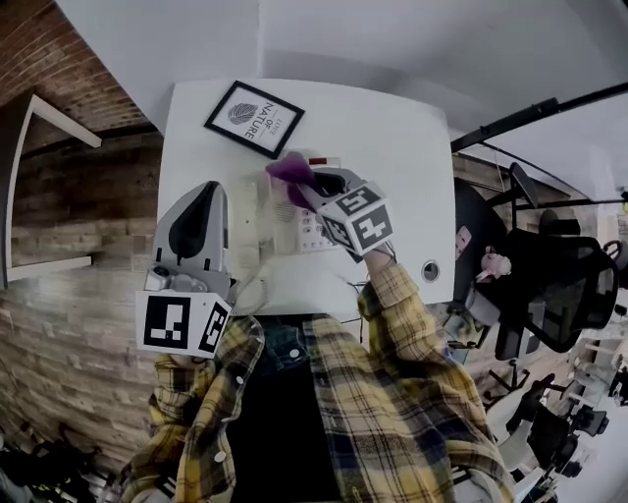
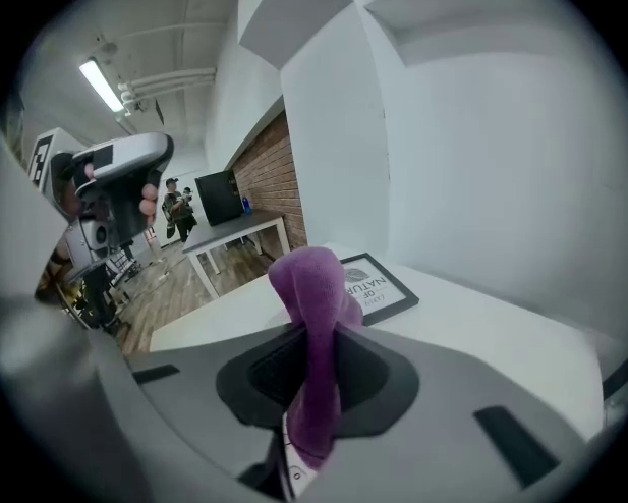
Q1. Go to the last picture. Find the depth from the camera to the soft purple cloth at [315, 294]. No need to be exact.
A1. 100 mm.

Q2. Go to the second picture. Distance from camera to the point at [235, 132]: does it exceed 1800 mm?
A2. No.

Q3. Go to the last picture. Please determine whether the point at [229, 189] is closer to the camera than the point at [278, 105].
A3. No.

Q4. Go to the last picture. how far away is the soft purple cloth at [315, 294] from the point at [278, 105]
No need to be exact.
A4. 946 mm.

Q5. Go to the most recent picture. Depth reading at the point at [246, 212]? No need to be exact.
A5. 1652 mm.

